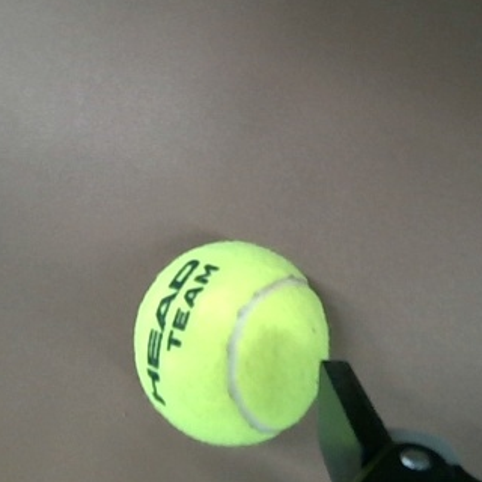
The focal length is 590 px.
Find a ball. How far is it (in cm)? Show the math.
Position in the image: (234, 342)
Endpoints: (231, 241), (231, 445)
Apparent size = 445 − 241 = 204 px
Real size ≈ 6.8 cm
Distance from the camera = focal length × real size ÷ apparent size = 590 × 6.8 ÷ 204 = 19.7 cm
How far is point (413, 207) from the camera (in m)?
0.23
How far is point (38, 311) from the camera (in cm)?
24.9
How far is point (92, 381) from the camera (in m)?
0.24
